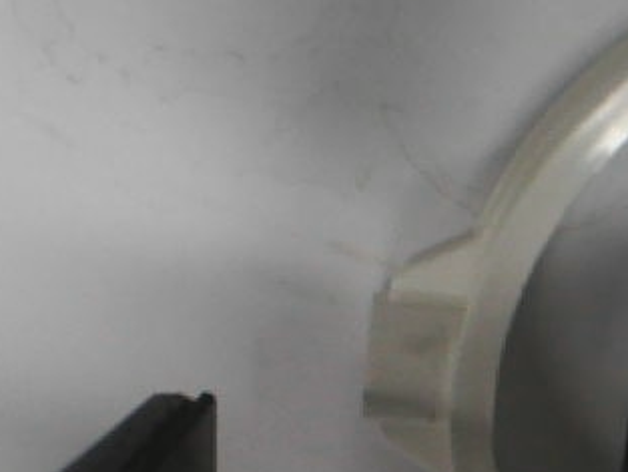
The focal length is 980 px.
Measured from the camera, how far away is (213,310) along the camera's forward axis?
15.2cm

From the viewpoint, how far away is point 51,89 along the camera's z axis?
14.6 centimetres

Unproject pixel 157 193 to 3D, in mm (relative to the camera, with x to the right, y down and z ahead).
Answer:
(-23, -6, 148)

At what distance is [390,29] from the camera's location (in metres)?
0.14

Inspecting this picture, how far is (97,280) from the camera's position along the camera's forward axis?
0.15 meters

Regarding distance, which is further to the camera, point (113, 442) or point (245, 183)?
point (245, 183)

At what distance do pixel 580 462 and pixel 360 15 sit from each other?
77 millimetres

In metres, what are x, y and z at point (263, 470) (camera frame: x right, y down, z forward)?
(-0.008, 0.037, 0.157)

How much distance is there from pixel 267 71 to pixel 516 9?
3.7 centimetres

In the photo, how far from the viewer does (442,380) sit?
149 millimetres

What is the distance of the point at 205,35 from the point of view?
0.467ft

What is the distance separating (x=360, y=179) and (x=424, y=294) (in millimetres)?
20

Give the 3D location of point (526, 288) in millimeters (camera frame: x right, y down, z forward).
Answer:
(32, 8, 146)

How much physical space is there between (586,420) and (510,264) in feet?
0.10

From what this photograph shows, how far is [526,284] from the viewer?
0.14m

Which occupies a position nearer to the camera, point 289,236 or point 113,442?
point 113,442

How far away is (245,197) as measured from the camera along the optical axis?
14.7 centimetres

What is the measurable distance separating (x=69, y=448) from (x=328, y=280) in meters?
0.05

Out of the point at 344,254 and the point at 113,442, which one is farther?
the point at 344,254

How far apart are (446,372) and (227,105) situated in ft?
0.17

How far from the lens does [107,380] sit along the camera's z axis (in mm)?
156
